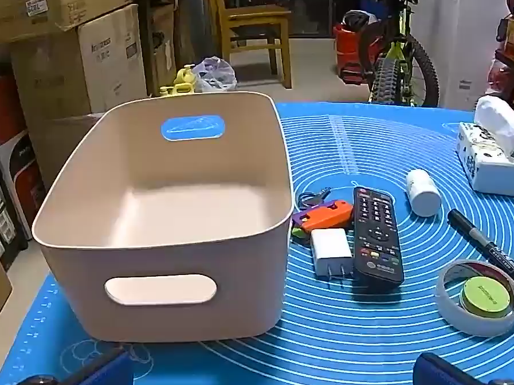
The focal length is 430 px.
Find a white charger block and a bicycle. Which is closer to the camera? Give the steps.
White charger block: pixel (330, 243), depth ≈ 41.9 cm
Bicycle: pixel (394, 75), depth ≈ 89.4 cm
Compare the depths: 41.9 < 89.4
Closer: white charger block
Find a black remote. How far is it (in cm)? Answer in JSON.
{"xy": [378, 256], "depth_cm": 39.8}
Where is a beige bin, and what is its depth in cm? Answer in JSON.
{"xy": [146, 267], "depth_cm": 28.0}
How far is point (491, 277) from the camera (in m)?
0.39
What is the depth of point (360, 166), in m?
0.59
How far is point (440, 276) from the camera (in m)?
0.38
